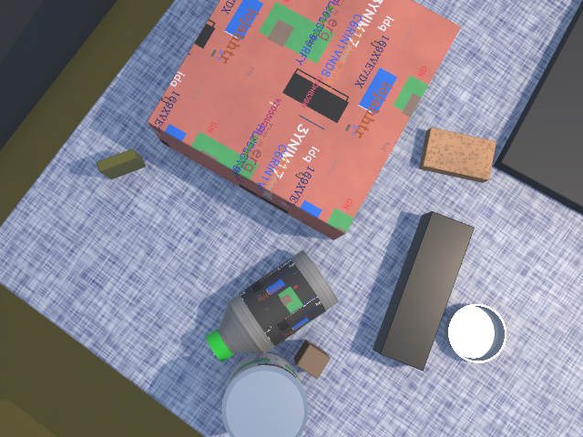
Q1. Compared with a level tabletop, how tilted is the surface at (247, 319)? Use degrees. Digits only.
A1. 13

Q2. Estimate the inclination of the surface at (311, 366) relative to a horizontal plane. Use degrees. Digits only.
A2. 0

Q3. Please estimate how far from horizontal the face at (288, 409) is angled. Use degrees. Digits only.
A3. 0

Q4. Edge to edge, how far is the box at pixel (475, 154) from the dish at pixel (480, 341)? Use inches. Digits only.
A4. 4.9

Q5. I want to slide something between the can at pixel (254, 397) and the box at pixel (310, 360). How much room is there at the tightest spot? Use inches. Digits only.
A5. 0.2

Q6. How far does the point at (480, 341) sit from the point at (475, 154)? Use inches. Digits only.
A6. 7.5

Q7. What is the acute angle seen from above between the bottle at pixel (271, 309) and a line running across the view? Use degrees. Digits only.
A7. 35

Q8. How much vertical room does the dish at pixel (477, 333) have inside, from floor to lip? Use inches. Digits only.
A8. 0.6

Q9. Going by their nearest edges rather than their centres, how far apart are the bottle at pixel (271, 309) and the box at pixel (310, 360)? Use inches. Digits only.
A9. 0.6

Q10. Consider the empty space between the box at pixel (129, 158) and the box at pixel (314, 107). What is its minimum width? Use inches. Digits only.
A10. 1.0

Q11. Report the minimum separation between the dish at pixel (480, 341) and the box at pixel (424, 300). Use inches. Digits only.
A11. 0.6

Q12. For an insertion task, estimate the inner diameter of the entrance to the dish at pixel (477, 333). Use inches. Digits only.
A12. 2.1

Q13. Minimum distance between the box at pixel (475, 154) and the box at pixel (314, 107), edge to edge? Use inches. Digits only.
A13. 1.1

